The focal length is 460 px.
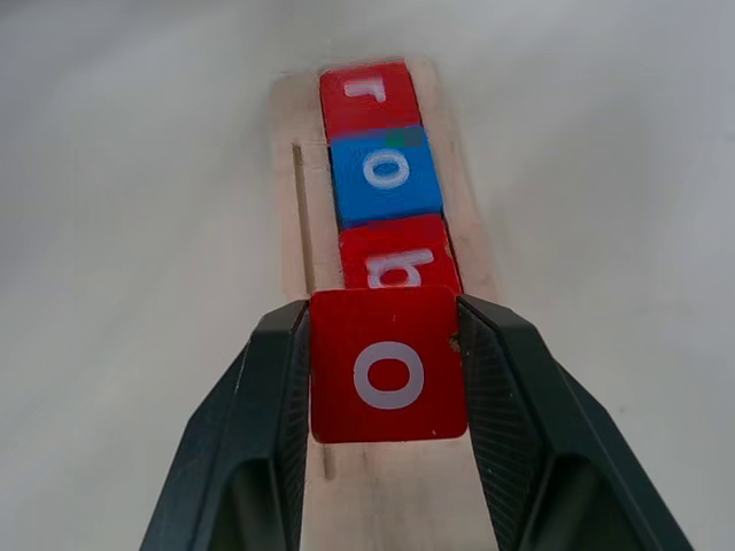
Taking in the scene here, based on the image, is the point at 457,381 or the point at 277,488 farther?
the point at 457,381

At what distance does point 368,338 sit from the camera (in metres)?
0.094

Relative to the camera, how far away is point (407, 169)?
13.1 cm

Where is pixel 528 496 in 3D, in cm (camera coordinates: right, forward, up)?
(2.3, 6.1, -3.0)

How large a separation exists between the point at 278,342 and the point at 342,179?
0.067 meters

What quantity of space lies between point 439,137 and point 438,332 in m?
0.083

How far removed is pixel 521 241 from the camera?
0.137 meters

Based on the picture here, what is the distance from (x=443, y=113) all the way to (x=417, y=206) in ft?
0.166

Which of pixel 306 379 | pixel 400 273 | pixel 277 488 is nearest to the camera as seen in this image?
pixel 277 488

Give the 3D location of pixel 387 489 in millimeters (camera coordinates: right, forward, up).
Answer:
(7, 110, -52)

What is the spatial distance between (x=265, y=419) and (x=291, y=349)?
15 millimetres

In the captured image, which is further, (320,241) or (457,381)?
(320,241)

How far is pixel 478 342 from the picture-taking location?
83mm

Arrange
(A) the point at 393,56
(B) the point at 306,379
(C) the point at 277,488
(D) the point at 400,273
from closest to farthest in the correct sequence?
(C) the point at 277,488, (B) the point at 306,379, (D) the point at 400,273, (A) the point at 393,56

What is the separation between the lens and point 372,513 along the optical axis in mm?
109

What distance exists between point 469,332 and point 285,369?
0.038 meters

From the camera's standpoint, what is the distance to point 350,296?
9.6 centimetres

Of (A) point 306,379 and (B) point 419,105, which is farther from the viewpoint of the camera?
(B) point 419,105

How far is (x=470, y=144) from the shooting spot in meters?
0.152

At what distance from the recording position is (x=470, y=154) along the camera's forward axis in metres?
0.150

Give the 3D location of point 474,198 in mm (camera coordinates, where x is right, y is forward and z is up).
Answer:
(36, 144, 25)

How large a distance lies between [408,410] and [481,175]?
86 millimetres

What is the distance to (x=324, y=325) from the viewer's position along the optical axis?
3.75 inches
